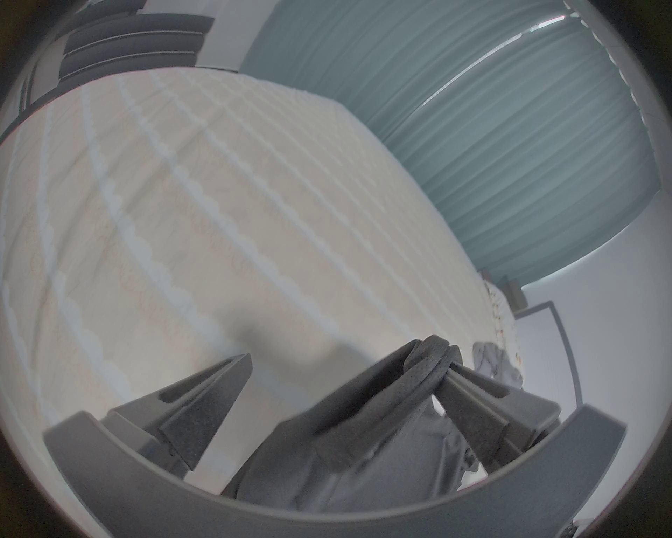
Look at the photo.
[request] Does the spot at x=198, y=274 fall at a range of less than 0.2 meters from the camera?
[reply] Yes.
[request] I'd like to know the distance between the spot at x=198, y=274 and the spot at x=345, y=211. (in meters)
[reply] 0.232 meters.
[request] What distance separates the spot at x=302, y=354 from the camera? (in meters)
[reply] 0.150 meters.
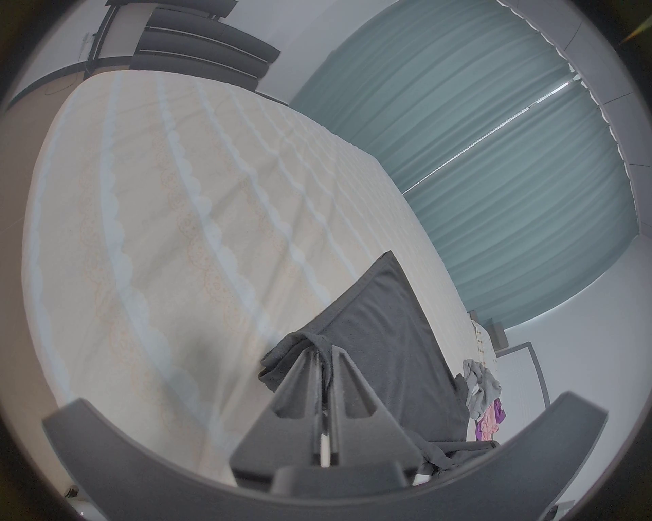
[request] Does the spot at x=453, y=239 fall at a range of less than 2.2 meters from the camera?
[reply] Yes.
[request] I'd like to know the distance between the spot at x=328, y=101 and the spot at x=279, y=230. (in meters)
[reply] 2.011 meters.
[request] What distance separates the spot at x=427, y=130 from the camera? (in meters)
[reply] 1.105 meters.
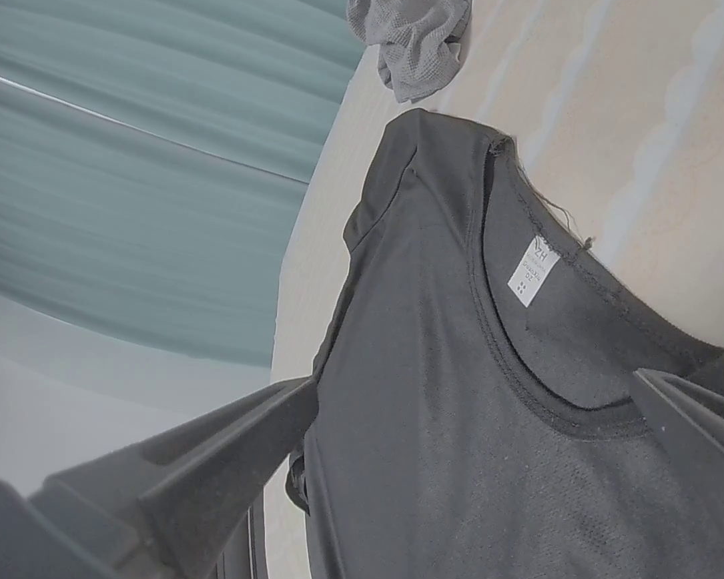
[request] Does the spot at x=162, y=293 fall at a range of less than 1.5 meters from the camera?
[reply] No.
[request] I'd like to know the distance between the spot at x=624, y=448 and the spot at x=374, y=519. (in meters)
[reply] 0.244 meters.
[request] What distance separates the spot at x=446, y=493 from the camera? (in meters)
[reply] 0.192 meters.
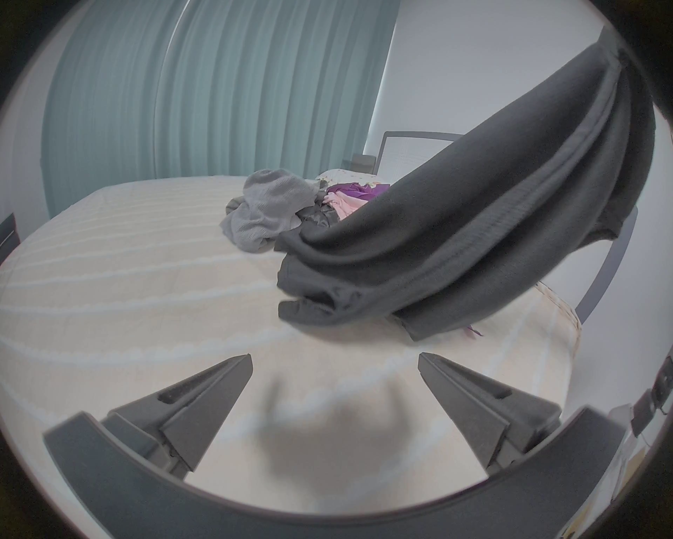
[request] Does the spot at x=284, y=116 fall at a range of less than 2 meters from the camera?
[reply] Yes.
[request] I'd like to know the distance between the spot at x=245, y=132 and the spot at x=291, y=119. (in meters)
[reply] 0.358 meters.
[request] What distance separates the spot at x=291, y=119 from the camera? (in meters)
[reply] 1.116 meters.
